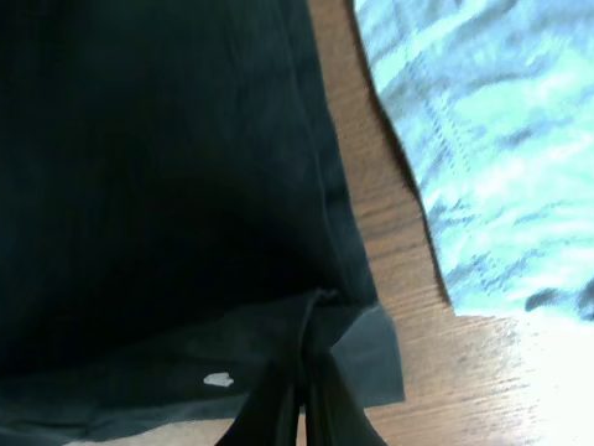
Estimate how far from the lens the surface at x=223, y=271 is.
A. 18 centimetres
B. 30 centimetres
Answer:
A. 18 centimetres
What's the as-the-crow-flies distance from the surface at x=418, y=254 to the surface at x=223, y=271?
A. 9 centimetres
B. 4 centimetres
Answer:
A. 9 centimetres
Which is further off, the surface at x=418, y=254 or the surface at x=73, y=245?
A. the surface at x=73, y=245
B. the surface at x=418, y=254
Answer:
A. the surface at x=73, y=245
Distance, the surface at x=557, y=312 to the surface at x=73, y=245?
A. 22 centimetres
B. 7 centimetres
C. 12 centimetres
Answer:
A. 22 centimetres
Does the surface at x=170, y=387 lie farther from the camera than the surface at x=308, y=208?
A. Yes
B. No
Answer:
A. Yes
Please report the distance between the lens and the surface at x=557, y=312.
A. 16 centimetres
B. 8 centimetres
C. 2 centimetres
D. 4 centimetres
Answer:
A. 16 centimetres
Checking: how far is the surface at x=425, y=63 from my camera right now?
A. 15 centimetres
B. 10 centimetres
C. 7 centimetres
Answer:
A. 15 centimetres
